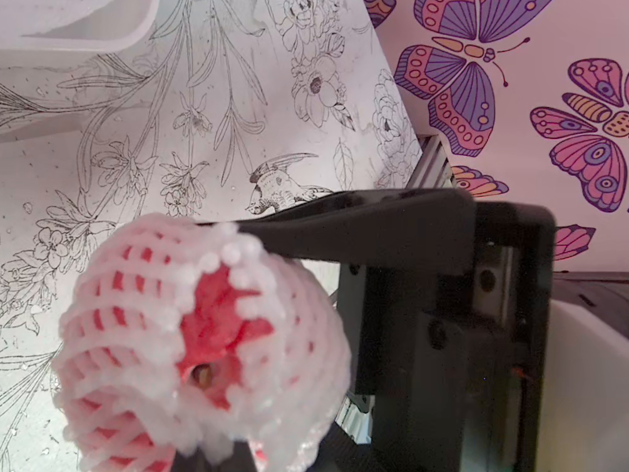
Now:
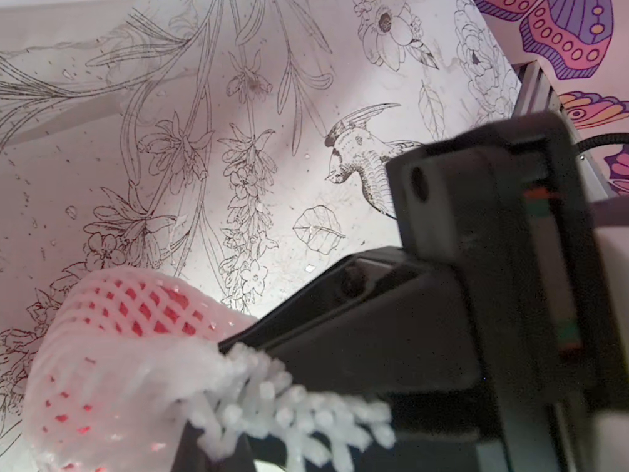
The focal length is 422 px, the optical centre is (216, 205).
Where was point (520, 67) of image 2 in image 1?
[424, 138]
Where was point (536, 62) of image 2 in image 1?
[437, 136]
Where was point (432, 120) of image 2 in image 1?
[342, 172]
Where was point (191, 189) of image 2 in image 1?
[131, 202]
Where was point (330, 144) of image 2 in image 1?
[254, 180]
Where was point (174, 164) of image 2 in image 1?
[120, 179]
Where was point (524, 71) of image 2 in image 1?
[427, 142]
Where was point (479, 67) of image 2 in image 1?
[389, 133]
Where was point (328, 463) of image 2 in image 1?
moved
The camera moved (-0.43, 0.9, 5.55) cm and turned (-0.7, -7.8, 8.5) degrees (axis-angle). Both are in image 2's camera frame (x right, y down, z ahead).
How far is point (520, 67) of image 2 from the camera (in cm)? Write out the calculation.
In image 1: (424, 138)
Lens distortion: small, but non-square pixels can throw off triangulation
Depth by eye ≈ 55.6 cm
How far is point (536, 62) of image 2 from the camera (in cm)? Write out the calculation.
In image 1: (437, 136)
Lens distortion: small, but non-square pixels can throw off triangulation
Depth by eye ≈ 54.2 cm
